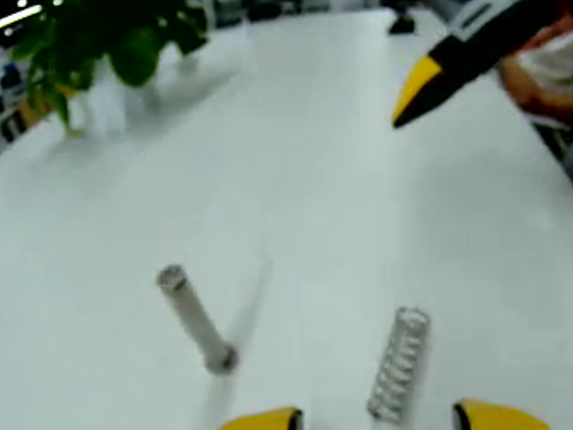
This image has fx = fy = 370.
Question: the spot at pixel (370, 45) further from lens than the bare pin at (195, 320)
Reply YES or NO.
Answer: YES.

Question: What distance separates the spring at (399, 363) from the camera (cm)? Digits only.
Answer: 13.2

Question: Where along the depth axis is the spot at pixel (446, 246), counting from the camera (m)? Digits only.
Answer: 0.192

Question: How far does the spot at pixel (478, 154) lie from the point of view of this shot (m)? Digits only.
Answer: 0.266

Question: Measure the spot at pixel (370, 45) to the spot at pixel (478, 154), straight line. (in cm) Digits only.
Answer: 53.1

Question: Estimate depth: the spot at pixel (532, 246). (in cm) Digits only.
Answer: 17.6

